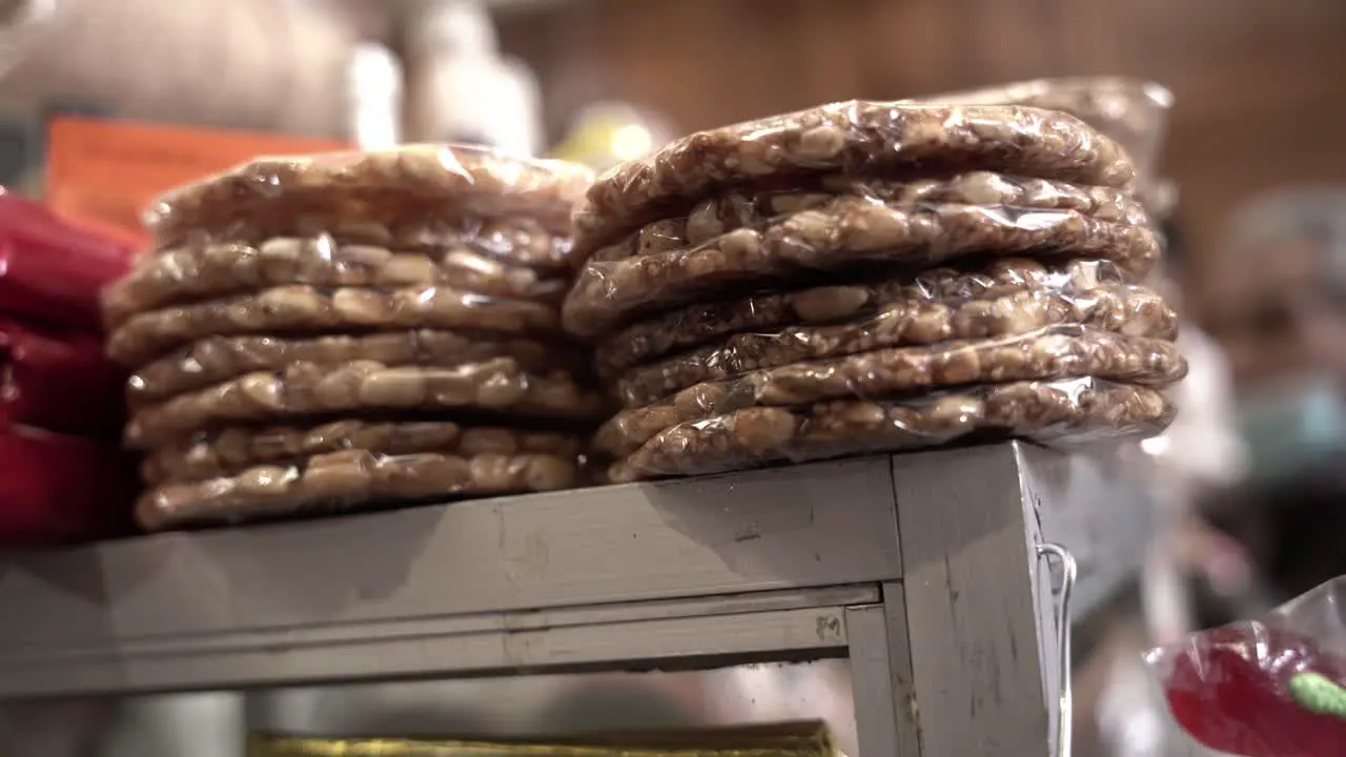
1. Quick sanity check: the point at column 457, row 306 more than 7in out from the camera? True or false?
True
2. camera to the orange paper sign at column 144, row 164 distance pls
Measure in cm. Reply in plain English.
In this image, the depth of the orange paper sign at column 144, row 164 is roughly 50.7cm.
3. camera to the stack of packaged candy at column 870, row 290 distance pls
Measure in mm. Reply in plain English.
The stack of packaged candy at column 870, row 290 sits 350mm from the camera.
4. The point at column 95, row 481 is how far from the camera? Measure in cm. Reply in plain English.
Relative to the camera, the point at column 95, row 481 sits at a depth of 44.2cm.
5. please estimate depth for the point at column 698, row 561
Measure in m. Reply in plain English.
The point at column 698, row 561 appears at a camera distance of 0.366m.
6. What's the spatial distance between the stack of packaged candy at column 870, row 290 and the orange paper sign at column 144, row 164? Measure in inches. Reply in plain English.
The estimated distance from the orange paper sign at column 144, row 164 to the stack of packaged candy at column 870, row 290 is 10.3in.
